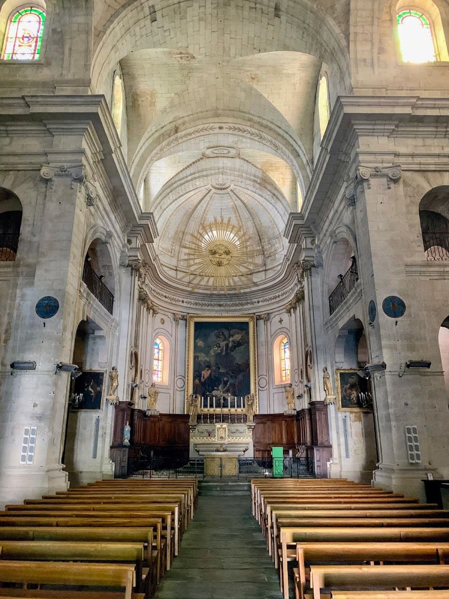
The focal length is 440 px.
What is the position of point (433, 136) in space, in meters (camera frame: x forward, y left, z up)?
(12.30, -5.83, 4.54)

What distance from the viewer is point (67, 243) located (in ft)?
37.1

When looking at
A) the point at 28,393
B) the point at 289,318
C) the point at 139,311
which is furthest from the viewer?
the point at 289,318

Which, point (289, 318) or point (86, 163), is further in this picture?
point (289, 318)

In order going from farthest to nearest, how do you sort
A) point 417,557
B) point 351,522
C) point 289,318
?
point 289,318, point 351,522, point 417,557

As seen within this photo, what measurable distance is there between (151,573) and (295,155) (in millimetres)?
17237

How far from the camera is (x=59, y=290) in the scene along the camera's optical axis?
1095 cm

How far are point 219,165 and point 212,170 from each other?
0.51m

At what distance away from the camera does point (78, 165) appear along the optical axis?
11.9 meters

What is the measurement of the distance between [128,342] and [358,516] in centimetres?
1295

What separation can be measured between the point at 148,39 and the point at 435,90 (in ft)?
30.6

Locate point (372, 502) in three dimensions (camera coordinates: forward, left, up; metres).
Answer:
(6.98, -2.35, -3.22)

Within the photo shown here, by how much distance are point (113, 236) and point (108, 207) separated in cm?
122

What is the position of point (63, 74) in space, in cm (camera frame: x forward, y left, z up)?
(1277, 466, 650)

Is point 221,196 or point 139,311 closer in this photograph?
point 139,311

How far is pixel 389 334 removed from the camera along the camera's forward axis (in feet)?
34.5

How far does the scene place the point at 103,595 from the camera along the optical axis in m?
3.48

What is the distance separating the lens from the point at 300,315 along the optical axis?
68.2 feet

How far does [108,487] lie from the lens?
9211mm

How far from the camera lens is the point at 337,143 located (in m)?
12.9

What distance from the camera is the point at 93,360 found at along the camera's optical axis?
51.2ft

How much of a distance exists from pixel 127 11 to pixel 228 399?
17.0 meters

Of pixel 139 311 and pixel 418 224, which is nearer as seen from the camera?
pixel 418 224
